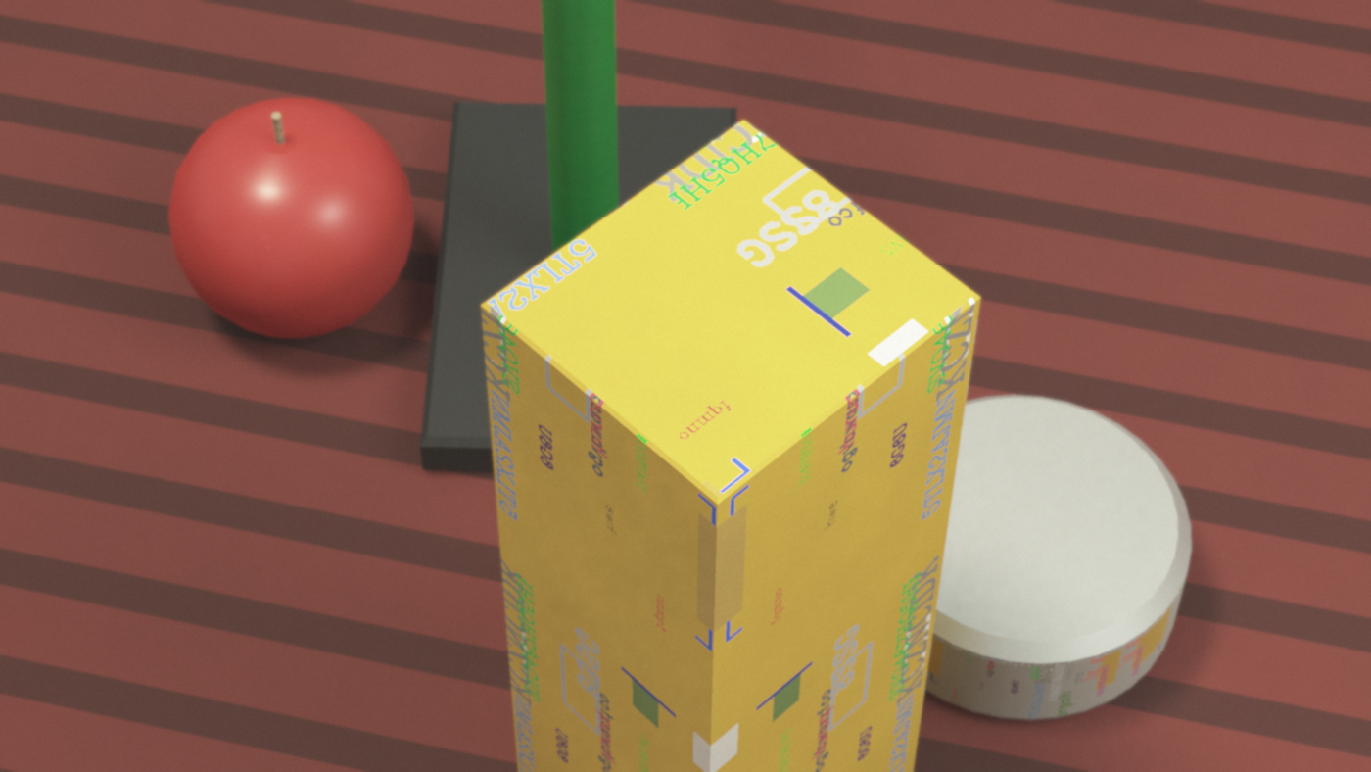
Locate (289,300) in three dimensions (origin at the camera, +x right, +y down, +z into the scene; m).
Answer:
(-0.108, -0.023, 0.751)

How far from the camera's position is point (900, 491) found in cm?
57.4

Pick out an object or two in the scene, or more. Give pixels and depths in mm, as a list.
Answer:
- can [1054, 561]: 700 mm

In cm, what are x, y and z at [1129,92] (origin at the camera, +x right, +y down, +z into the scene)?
(13.7, -9.1, 85.2)

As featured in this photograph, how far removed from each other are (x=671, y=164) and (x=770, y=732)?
253mm

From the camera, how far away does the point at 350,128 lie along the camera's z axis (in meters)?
0.761

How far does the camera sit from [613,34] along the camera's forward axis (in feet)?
2.335

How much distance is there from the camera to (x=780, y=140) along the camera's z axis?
838mm

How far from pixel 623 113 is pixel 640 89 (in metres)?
0.029

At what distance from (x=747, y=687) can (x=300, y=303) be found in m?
0.228

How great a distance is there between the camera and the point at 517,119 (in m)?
0.822

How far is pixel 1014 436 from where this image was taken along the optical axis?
28.55 inches

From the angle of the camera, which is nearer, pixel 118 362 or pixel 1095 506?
pixel 1095 506

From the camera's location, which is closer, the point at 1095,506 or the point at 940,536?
the point at 940,536

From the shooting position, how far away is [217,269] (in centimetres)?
75.1

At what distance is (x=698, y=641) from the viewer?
55.6cm

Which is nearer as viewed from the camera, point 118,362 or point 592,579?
point 592,579

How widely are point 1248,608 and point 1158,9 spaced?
0.228 metres
